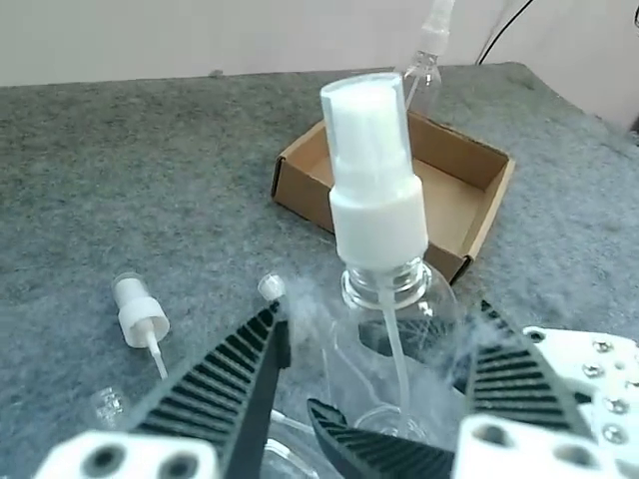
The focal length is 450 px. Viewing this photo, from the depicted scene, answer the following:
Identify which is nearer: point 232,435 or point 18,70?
point 232,435

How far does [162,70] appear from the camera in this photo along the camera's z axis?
1.421 feet

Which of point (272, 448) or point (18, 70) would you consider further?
point (18, 70)

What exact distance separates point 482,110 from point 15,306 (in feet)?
1.634

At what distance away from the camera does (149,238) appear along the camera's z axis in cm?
29.8

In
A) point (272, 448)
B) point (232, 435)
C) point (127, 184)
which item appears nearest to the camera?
point (232, 435)

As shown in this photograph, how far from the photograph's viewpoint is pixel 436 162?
42.4cm

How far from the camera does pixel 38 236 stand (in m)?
0.281

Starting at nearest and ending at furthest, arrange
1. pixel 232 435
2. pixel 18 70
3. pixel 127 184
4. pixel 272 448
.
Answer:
pixel 232 435
pixel 272 448
pixel 127 184
pixel 18 70

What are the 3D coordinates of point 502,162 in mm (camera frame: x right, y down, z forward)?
(161, -67, 396)

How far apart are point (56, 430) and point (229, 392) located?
0.161 metres

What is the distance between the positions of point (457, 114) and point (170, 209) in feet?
1.144

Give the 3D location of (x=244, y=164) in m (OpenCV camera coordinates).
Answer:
(-0.062, -0.062, 0.374)

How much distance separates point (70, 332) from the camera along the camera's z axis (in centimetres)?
24.1

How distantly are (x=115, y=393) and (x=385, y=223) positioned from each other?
7.24 inches

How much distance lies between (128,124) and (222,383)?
33.9 centimetres

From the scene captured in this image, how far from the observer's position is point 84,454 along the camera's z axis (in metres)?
0.073

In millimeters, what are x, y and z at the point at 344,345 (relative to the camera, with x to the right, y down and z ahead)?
(7, 28, 116)

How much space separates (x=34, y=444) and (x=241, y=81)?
1.213 ft

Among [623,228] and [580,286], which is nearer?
[580,286]

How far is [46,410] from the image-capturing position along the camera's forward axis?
21.2 centimetres

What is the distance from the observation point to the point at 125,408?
22.1cm

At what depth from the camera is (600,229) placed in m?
0.411
